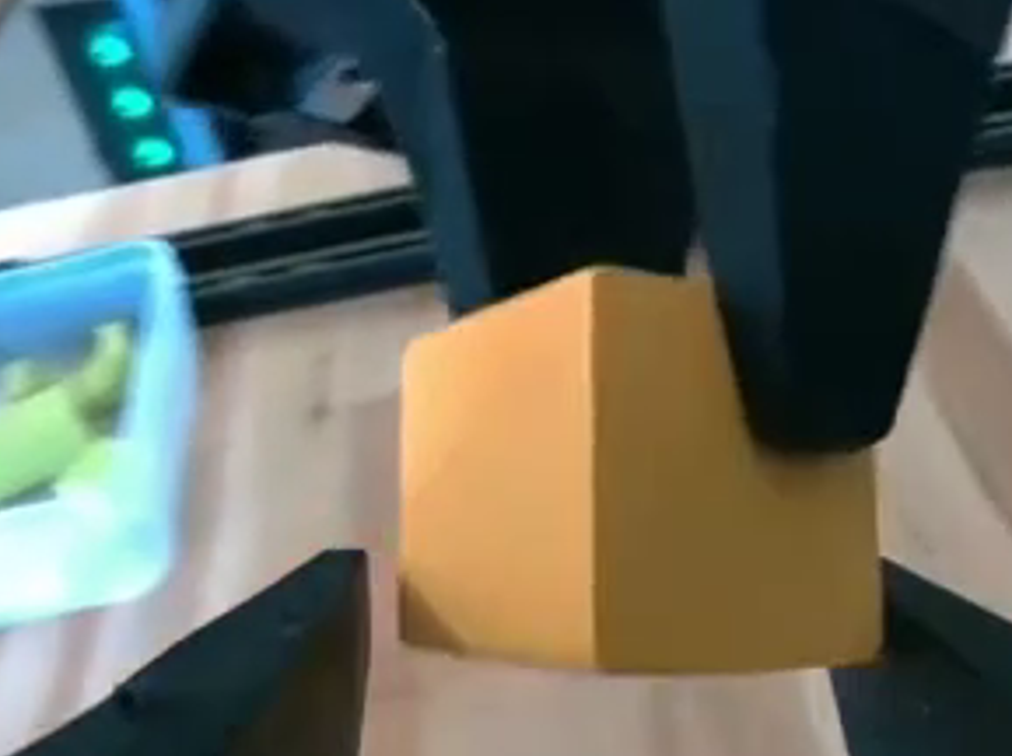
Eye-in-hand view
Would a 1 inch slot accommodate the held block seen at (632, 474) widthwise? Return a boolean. false
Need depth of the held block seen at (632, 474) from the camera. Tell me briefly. 3.3 inches or so.
